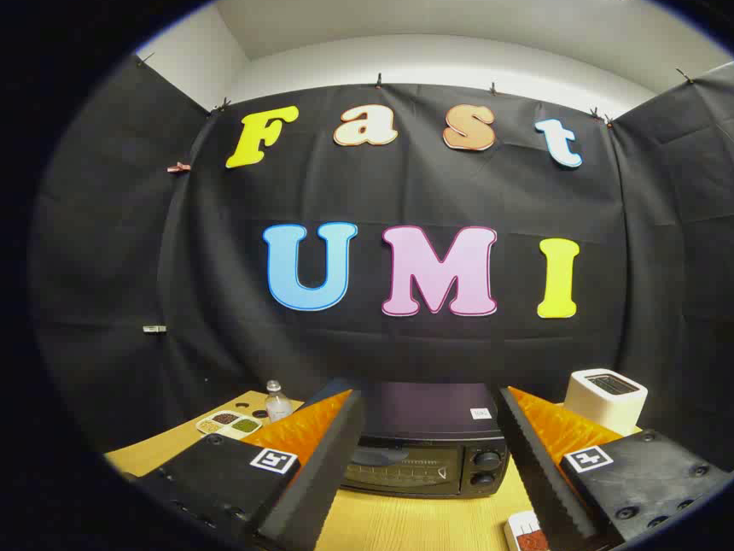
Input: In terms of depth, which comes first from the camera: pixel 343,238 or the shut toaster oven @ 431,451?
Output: The shut toaster oven @ 431,451
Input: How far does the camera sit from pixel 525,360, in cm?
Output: 76.5 centimeters
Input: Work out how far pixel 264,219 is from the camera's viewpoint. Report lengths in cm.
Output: 93.7 centimeters
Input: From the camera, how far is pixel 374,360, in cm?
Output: 84.2 centimeters
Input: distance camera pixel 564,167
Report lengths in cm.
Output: 79.7 centimeters
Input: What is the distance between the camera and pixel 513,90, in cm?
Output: 83.5 centimeters
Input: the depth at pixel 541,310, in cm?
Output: 77.7 centimeters
